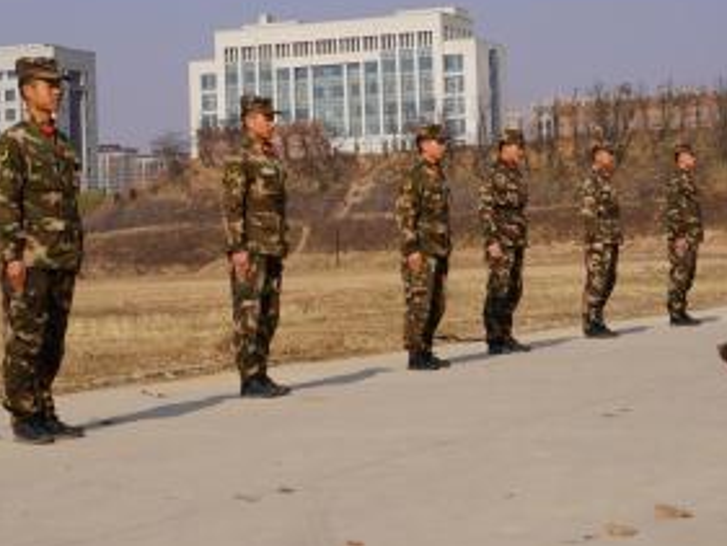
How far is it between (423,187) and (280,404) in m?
4.08

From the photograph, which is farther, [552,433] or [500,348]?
[500,348]

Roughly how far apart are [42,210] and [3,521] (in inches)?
143

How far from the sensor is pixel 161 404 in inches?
519

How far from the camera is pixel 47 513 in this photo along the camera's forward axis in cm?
804

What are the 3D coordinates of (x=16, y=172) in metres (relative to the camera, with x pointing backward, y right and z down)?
(-11.11, -2.40, -0.70)

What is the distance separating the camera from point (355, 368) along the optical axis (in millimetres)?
16379

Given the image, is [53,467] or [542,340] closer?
[53,467]

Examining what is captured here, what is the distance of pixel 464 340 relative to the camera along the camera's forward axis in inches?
799

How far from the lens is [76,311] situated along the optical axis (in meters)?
34.5

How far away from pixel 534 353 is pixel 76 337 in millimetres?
8777

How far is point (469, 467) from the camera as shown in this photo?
9.20m

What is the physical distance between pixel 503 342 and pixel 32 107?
7.67 m

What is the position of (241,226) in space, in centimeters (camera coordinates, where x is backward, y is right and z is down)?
(-1352, -102, -39)

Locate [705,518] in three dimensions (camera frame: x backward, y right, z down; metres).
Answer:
(-7.36, 1.55, 1.11)

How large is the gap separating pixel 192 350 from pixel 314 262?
4825 cm

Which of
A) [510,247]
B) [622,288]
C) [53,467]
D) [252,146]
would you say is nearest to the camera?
[53,467]

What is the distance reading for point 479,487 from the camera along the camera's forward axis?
8454mm

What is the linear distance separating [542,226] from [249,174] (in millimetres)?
58701

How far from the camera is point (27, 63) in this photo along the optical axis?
37.8 feet

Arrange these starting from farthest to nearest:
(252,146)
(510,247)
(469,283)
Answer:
1. (469,283)
2. (510,247)
3. (252,146)

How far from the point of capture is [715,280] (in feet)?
125
